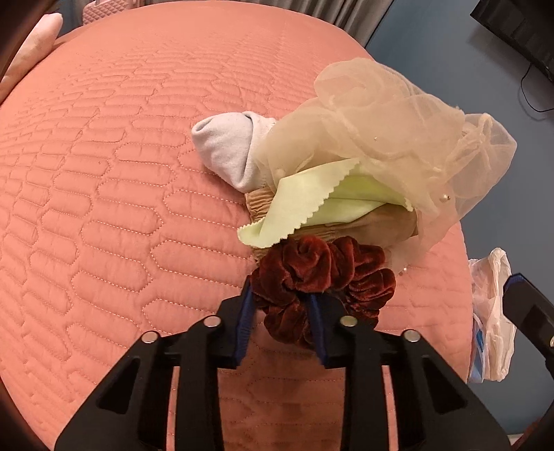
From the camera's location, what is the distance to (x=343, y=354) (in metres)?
0.064

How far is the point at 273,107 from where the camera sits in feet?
0.642

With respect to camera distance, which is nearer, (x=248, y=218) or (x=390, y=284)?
(x=390, y=284)

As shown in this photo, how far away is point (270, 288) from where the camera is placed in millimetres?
98

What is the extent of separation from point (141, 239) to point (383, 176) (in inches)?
5.43

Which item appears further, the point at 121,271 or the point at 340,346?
the point at 121,271

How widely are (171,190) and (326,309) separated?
12.1 centimetres

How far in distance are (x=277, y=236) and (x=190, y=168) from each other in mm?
93

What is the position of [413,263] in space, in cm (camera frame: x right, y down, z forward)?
(11.9, 3.2, 16.5)

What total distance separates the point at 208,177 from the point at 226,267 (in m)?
0.065

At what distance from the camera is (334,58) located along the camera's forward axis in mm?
330

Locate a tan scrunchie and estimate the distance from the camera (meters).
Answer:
(384, 222), 0.110 meters

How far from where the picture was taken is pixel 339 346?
0.068m

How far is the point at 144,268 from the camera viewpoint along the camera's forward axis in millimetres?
106

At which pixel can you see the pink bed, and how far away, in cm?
(104, 173), 11.8 cm

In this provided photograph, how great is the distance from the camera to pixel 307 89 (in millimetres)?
230

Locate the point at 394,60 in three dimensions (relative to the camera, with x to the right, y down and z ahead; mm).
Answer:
(745, -1101, 931)

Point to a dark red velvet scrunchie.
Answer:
[322, 274]

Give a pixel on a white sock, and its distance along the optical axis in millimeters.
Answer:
(229,146), 117 millimeters

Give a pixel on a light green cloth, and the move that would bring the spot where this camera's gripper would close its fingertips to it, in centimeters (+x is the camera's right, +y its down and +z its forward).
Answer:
(312,205), offset (1.3, -4.4, -4.0)

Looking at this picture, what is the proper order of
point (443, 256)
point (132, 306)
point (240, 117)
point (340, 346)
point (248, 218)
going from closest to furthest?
1. point (340, 346)
2. point (132, 306)
3. point (240, 117)
4. point (248, 218)
5. point (443, 256)

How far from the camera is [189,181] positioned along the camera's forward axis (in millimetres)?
137
